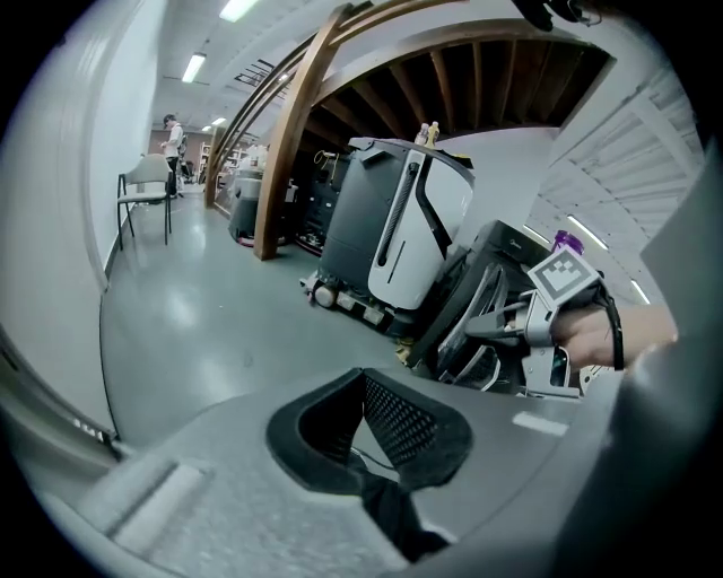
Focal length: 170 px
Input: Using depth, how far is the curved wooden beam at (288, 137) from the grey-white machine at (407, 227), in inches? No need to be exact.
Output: 42
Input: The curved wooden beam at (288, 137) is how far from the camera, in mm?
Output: 910
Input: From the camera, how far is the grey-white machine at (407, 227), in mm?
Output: 784
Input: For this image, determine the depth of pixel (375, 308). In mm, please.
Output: 1047
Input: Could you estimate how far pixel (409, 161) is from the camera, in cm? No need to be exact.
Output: 67
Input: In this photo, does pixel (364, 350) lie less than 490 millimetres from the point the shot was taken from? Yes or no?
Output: No
